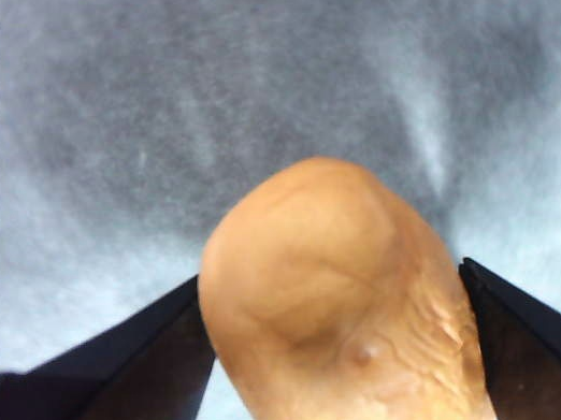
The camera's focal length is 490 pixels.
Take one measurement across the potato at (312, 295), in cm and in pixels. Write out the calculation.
Real span ≈ 5.7 cm
Endpoints: (199, 295), (466, 295)
Span in pixels = 466 - 199 = 267 px
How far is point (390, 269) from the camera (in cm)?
9.4
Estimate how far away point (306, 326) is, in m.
0.090
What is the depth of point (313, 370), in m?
0.089
